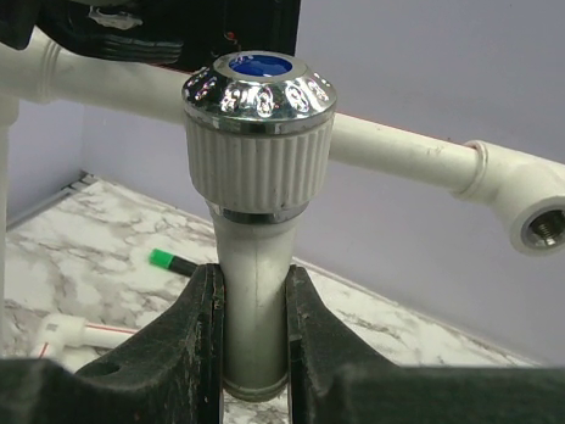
<question>For my depth test, please say which of pixel (557, 53) and pixel (348, 260) is the farther object.
A) pixel (557, 53) B) pixel (348, 260)</question>
<answer>B</answer>
<question>Tell me how far into the scene pixel (259, 84) sits, measured from the camera.
A) 10.7 cm B) 6.8 cm C) 16.8 cm</question>
<answer>A</answer>
<question>Pixel (319, 88) is how far from the camera?
A) 21.3 cm B) 11.1 cm</question>
<answer>B</answer>
<question>What's the depth to pixel (300, 293)?
A) 7.6 cm B) 18.2 cm C) 11.8 cm</question>
<answer>C</answer>
<question>Depth to pixel (475, 307), please.
A) 77.9 cm B) 38.7 cm</question>
<answer>A</answer>
<question>Pixel (376, 356) — depth?
A) 4.8 cm B) 3.0 cm C) 7.9 cm</question>
<answer>C</answer>
